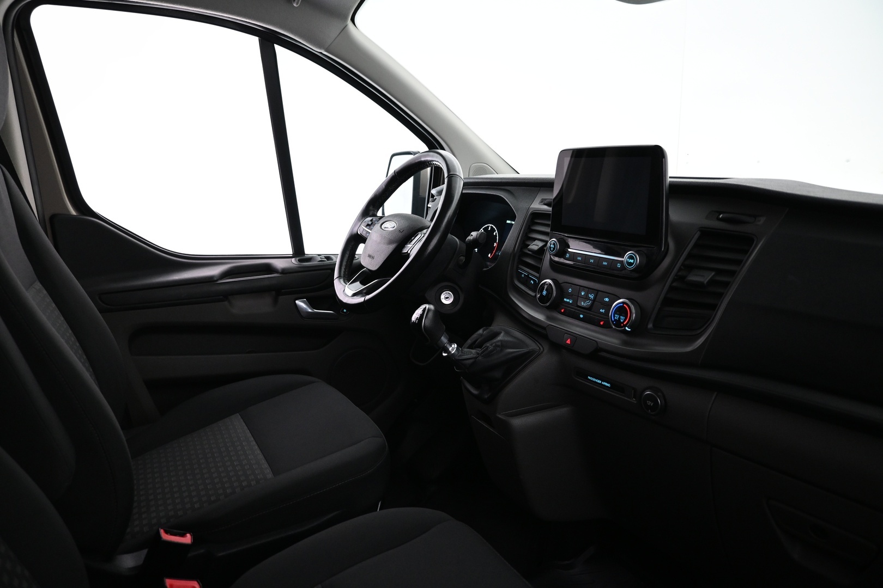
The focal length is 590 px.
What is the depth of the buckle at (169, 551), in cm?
82.5
